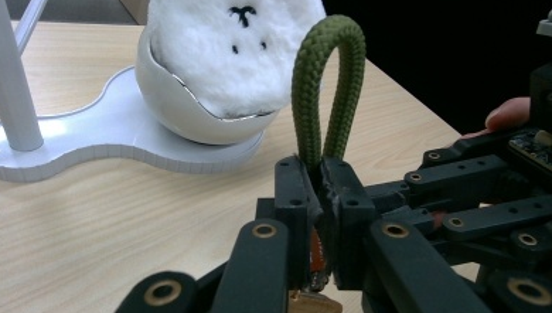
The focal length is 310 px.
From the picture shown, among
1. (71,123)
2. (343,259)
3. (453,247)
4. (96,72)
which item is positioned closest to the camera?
(343,259)

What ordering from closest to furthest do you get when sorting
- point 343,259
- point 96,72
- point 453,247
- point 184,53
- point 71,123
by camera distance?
point 343,259 < point 453,247 < point 184,53 < point 71,123 < point 96,72

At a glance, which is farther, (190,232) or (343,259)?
(190,232)

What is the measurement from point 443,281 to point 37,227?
244mm

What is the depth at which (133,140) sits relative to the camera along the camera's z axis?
0.268 metres

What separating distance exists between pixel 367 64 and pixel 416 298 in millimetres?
634

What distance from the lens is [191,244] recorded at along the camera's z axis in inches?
9.28

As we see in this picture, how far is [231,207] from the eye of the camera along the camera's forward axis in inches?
10.75

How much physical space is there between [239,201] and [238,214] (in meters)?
0.014

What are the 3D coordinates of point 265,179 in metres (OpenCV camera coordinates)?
(-0.010, 0.023, 0.312)

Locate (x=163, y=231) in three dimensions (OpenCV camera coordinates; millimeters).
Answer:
(-85, 57, 234)

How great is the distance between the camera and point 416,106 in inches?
22.38

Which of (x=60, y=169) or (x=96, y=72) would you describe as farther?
(x=96, y=72)

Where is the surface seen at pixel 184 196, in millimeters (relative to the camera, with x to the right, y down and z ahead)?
(-78, 34, 263)

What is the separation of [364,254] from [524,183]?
0.353 ft

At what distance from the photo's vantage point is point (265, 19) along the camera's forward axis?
0.251 metres

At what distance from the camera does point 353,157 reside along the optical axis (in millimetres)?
386

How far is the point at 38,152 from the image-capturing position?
0.756 ft

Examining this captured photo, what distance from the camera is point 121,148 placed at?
26.2 cm

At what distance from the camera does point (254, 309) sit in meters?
0.049

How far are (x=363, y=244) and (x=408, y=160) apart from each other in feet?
1.269

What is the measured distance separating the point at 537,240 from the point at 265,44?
22.1 centimetres

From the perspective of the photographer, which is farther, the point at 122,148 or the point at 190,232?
the point at 122,148
